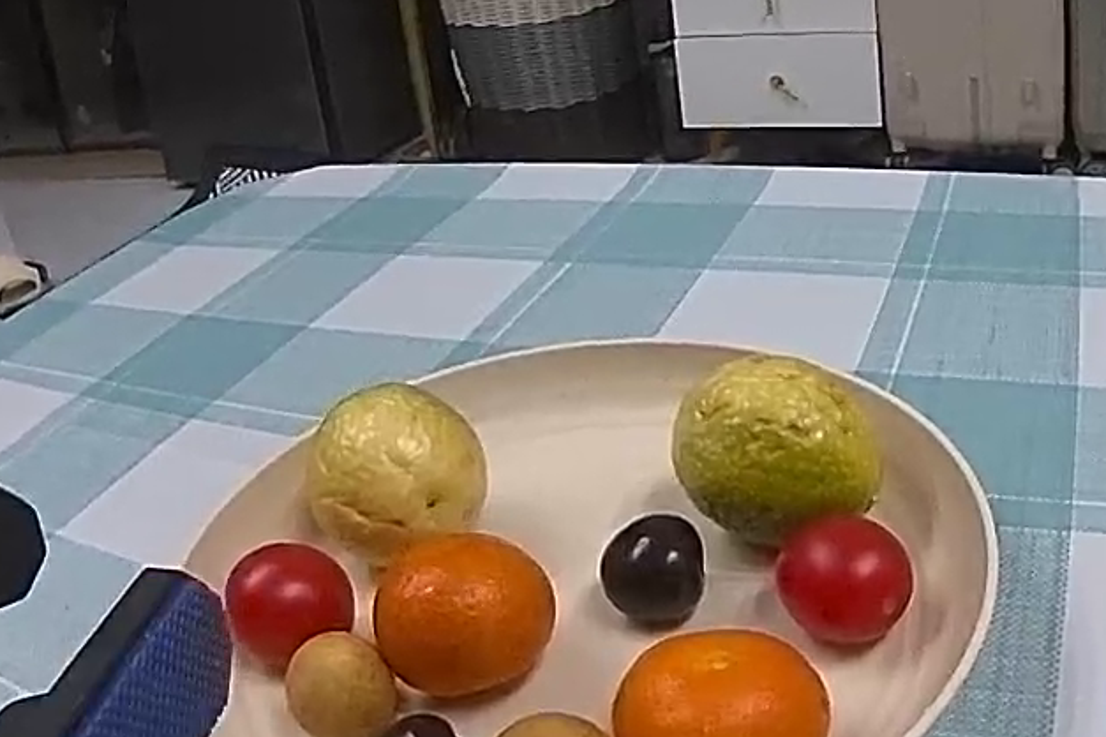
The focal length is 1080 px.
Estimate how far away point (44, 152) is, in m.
3.358
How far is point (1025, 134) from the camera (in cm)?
195.6
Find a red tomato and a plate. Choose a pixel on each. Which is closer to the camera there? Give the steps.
Red tomato: pixel (844, 568), depth ≈ 23.1 cm
Plate: pixel (579, 418), depth ≈ 33.4 cm
Comparison: 23.1 < 33.4
Answer: red tomato
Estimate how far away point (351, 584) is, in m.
0.248
